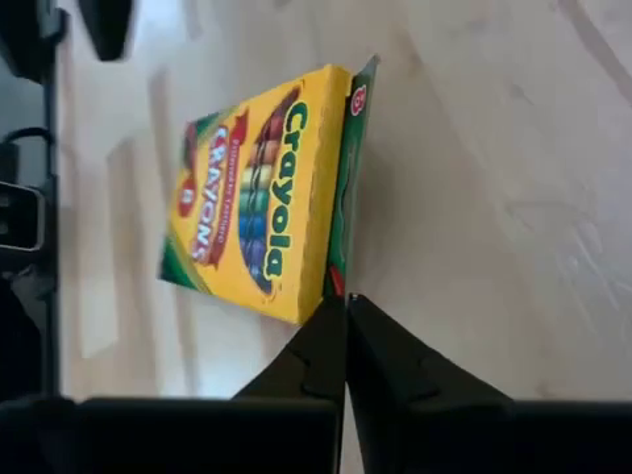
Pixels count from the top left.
**Question:** What's the z-distance of the surface at (368,331) from the camera (mm)? Format: JSON
**Answer:** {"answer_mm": 83}

**Question:** Say the depth of the surface at (62,258). Report lengths in mm. Format: JSON
**Answer:** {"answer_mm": 251}

**Question:** Say whether the surface at (350,91) is located less than 240 millimeters from the camera that shot this. Format: JSON
**Answer:** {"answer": true}

